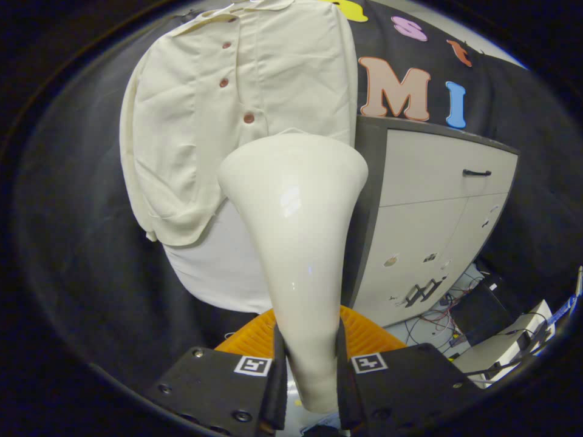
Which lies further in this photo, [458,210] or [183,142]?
[458,210]

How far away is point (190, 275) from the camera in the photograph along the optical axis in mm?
347

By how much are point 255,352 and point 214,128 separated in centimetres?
28.4

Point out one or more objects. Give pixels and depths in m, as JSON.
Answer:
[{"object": "cream buttoned shirt", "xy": [211, 121], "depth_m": 0.229}, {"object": "white panel", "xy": [217, 273], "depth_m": 0.345}, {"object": "orange basket", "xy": [365, 337], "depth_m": 0.085}, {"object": "grey cabinet", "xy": [435, 212], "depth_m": 0.315}, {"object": "garment steamer", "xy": [296, 243], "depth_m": 0.100}]

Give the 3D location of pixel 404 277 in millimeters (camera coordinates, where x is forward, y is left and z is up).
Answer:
(446, -299, -179)

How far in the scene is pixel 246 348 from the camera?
0.265 ft

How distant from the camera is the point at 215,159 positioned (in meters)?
0.256

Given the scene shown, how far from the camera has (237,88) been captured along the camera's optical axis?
0.209 m

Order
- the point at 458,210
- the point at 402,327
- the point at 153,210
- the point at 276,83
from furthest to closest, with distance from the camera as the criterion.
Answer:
1. the point at 402,327
2. the point at 458,210
3. the point at 153,210
4. the point at 276,83

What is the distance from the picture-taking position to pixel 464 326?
63.8 centimetres

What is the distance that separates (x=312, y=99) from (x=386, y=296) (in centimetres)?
59.3

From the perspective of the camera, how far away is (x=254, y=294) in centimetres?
36.6

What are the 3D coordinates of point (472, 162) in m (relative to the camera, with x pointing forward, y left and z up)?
(0.254, -0.352, 0.135)

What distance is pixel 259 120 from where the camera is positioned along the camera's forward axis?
235 millimetres

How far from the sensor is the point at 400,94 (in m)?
0.519

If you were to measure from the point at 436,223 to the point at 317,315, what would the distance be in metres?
0.376

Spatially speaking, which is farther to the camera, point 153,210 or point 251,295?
point 251,295
